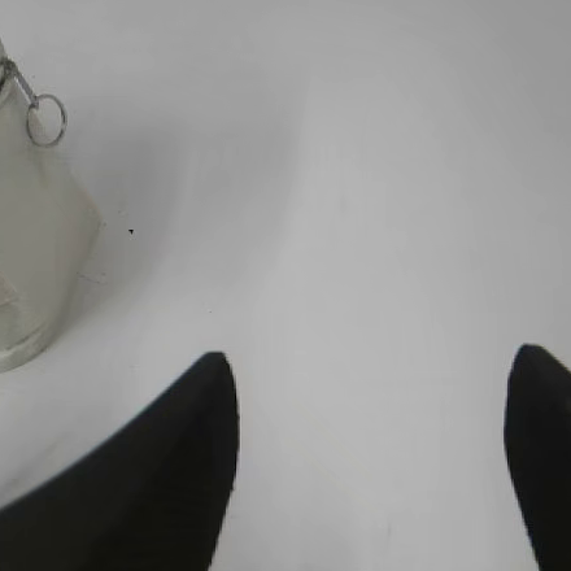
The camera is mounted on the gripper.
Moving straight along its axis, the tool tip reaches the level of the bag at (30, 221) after 24cm.
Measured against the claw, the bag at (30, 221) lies left.
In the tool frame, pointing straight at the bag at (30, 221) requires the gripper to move down.
